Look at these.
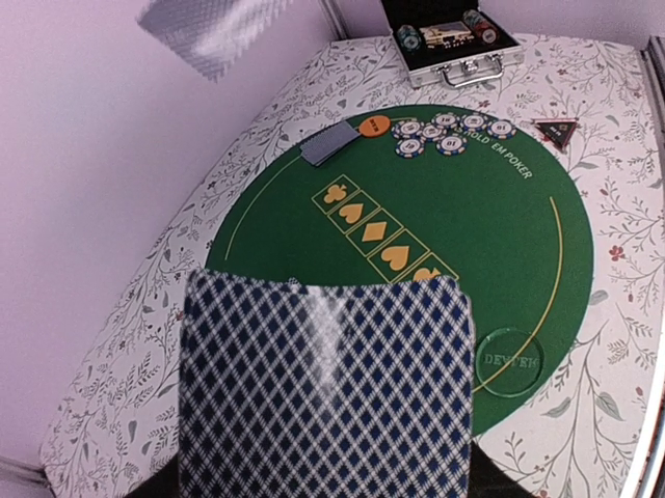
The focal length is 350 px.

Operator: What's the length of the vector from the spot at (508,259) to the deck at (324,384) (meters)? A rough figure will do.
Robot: 0.31 metres
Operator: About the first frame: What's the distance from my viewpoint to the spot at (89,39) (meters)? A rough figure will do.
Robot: 0.39 metres
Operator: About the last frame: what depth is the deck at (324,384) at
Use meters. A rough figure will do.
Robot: 0.06 metres
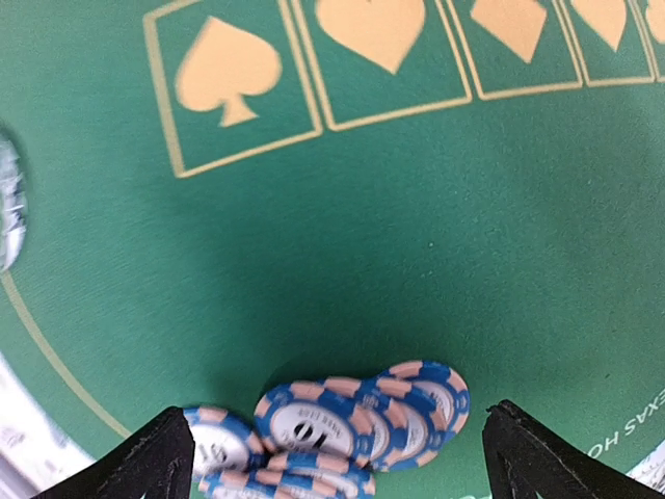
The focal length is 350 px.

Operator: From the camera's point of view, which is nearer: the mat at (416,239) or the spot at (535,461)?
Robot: the spot at (535,461)
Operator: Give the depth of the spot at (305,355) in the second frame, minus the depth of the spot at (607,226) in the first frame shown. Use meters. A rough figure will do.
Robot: -0.18 metres
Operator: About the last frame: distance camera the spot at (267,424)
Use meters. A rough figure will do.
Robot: 0.10 metres
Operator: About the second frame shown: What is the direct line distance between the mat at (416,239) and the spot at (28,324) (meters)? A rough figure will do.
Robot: 0.15 metres
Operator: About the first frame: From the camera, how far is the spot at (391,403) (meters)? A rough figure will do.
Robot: 0.06 metres
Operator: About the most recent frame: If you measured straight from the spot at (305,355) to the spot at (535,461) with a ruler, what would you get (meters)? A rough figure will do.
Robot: 0.07 metres
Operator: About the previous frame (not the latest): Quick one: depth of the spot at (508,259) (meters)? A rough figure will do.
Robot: 0.32 metres
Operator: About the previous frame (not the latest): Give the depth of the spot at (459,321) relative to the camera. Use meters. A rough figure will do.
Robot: 0.07 metres
